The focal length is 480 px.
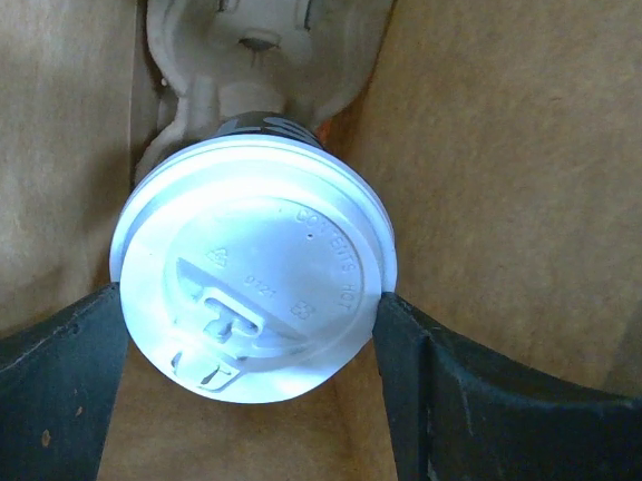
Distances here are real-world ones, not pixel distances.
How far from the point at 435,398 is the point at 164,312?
0.258 feet

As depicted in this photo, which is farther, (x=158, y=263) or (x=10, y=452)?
(x=158, y=263)

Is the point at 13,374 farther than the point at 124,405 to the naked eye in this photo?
No

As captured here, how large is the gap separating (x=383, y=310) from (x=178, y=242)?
0.059m

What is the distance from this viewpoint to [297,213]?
0.414 ft

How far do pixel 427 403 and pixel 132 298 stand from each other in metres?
0.083

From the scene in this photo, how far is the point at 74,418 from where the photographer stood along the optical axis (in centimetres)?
10.1

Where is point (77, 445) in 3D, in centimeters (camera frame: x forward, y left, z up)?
(10.3, 5.5, -4.7)

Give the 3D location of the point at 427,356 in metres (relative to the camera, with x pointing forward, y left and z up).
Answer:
(0.098, -0.021, -0.023)

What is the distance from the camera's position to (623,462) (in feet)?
0.165

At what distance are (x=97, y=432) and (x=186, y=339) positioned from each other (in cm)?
3.4

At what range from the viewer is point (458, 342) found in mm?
101

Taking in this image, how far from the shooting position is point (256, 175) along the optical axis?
0.121 m

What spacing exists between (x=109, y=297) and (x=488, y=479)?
100 millimetres

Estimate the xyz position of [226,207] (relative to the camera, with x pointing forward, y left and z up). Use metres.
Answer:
(0.125, 0.025, 0.009)

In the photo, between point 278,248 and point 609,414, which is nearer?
point 609,414

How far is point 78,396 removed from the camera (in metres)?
0.103

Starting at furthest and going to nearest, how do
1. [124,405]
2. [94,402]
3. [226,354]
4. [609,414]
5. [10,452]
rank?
[124,405], [226,354], [94,402], [10,452], [609,414]

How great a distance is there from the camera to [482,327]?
5.62 inches

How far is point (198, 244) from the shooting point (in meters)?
0.129

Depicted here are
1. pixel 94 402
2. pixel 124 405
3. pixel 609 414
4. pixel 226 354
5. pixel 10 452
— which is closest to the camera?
pixel 609 414

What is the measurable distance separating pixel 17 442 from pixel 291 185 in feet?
0.264

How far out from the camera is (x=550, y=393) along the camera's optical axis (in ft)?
0.237
